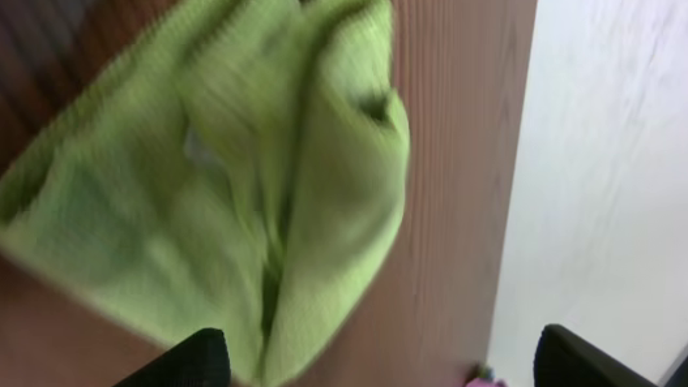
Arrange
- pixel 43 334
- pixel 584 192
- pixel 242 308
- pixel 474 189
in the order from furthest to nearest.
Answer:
pixel 584 192 > pixel 474 189 > pixel 242 308 > pixel 43 334

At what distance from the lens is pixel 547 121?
61.7 cm

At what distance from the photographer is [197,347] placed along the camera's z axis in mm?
87

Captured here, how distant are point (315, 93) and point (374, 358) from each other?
0.960ft

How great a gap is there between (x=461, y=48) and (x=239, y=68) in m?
0.266

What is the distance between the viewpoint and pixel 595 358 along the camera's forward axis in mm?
69

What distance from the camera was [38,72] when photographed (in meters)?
0.110

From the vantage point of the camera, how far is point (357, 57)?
143 millimetres

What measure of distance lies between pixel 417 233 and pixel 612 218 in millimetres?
487

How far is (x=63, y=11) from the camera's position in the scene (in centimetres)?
11.1

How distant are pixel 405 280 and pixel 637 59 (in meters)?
0.421

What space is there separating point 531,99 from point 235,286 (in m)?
0.567

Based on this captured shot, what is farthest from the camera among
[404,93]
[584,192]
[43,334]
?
[584,192]

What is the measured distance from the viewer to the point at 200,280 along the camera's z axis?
6.02 inches

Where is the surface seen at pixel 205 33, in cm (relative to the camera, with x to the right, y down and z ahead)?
(-3.9, -4.6, 12.4)

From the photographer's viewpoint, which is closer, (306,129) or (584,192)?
(306,129)

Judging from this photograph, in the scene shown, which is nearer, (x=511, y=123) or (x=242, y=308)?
(x=242, y=308)

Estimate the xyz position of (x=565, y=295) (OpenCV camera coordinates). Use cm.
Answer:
(46.1, 21.2, 84.4)

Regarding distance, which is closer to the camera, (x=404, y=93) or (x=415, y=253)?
(x=404, y=93)

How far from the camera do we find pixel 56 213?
0.101m

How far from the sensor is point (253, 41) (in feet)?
0.407

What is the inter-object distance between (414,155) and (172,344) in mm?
219

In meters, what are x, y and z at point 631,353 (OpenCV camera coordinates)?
(0.619, 0.347, 0.862)
